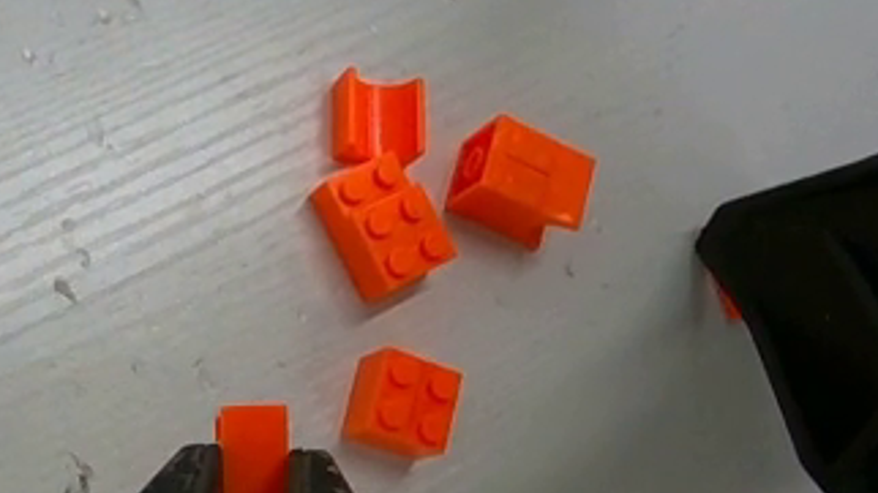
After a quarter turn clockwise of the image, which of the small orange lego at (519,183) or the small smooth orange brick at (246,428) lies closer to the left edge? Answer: the small smooth orange brick
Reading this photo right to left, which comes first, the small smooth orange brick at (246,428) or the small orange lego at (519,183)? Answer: the small orange lego
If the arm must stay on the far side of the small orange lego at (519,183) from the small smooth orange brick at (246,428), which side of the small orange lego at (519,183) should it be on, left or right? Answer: right
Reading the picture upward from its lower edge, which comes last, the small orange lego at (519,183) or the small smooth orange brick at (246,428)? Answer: the small orange lego
